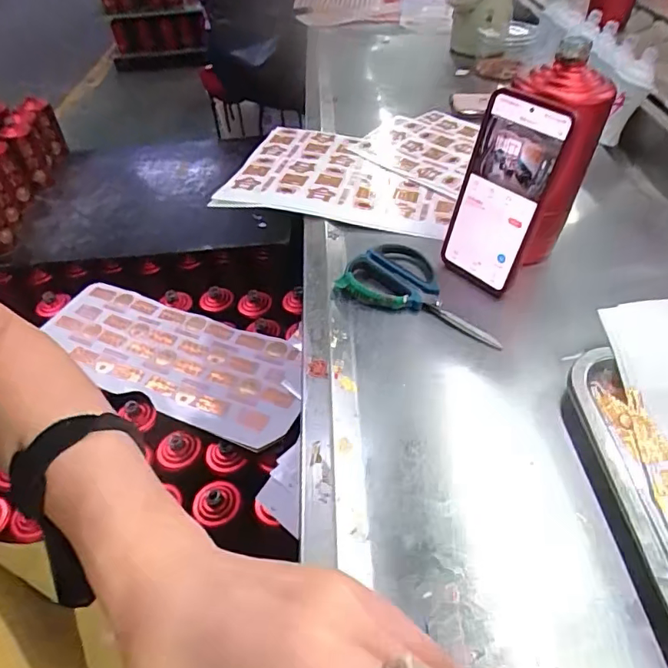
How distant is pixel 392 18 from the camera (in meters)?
1.200

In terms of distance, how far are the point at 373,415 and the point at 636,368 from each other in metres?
0.210

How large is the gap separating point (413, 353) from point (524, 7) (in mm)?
1023

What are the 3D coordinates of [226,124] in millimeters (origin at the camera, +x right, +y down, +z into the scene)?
(-374, -731, 1783)

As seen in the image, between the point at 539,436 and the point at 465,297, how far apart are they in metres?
0.167

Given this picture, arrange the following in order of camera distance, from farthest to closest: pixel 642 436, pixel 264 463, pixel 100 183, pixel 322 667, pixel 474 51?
pixel 100 183
pixel 474 51
pixel 264 463
pixel 642 436
pixel 322 667

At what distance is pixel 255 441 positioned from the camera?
0.846 m

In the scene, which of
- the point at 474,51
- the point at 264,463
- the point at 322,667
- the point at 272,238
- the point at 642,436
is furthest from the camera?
the point at 272,238

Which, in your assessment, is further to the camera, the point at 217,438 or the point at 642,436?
the point at 217,438

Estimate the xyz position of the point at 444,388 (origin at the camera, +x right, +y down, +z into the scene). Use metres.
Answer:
(0.089, 0.044, 0.411)

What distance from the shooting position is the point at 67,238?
1333 mm

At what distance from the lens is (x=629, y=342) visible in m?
0.414

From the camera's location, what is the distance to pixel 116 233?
51.50 inches

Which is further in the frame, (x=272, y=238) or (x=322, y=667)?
(x=272, y=238)

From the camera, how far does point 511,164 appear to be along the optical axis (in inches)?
17.44

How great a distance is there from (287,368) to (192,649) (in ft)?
2.579

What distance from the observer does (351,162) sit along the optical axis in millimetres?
675

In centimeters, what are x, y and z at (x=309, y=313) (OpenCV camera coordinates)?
(-2.2, -1.9, 46.7)

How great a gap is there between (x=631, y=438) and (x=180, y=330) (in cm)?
85.7

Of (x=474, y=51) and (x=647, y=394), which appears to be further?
(x=474, y=51)

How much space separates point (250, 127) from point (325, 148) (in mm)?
1178

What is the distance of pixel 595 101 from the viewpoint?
1.393 feet

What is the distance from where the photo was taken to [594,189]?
749mm
